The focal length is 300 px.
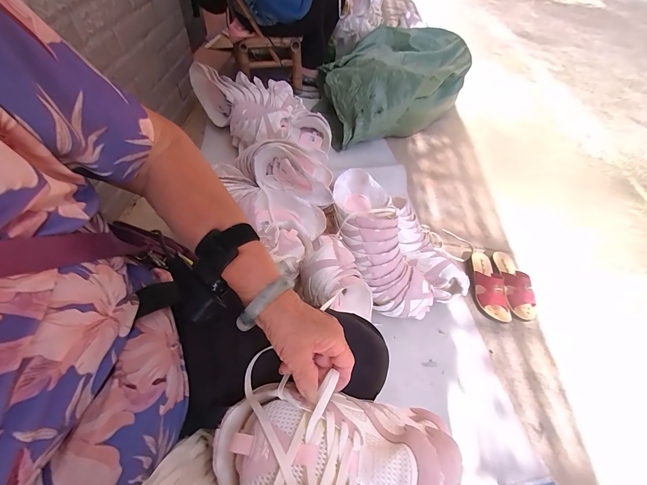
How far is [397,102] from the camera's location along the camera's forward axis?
108.5 cm

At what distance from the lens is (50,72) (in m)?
0.19

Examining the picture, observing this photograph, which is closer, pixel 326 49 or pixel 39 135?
pixel 39 135

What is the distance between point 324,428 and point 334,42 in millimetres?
1565

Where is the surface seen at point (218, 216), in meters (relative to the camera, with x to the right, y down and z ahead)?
(-0.101, -0.025, 0.284)

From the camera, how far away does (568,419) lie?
2.348ft

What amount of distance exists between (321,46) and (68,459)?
159.3cm

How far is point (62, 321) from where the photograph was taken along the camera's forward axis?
184 mm

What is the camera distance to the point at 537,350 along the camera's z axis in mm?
813

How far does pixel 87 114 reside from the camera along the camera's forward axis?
214mm

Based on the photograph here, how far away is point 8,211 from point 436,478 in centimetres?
38.4

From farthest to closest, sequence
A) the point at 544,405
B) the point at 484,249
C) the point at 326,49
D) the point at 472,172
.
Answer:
the point at 326,49 > the point at 472,172 > the point at 484,249 > the point at 544,405

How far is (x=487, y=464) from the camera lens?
0.64m

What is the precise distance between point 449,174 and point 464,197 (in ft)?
0.46

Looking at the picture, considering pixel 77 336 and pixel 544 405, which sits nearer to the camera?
pixel 77 336

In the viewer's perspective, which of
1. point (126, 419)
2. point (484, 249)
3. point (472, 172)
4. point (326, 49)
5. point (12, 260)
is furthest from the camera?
point (326, 49)

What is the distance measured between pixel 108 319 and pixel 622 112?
2.60m

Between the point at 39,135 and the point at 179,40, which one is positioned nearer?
the point at 39,135

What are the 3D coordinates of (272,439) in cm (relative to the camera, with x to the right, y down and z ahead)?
(-4.7, 18.0, 27.0)

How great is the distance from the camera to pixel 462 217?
1.07 meters

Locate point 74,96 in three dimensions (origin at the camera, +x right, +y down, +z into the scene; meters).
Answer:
(-0.170, -0.100, 0.201)

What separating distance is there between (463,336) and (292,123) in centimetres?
89.0

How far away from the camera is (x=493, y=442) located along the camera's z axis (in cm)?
65.9
